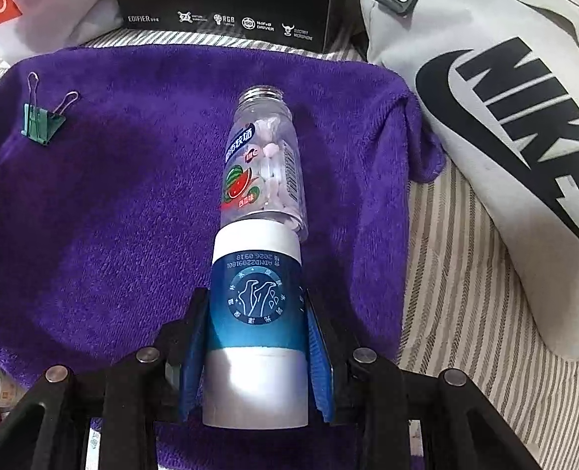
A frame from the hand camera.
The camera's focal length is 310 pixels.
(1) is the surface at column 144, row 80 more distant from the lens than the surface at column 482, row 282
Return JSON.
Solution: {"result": true}
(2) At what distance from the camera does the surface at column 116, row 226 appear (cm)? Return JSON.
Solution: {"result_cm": 14.5}
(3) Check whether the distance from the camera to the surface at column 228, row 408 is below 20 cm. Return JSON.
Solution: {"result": true}
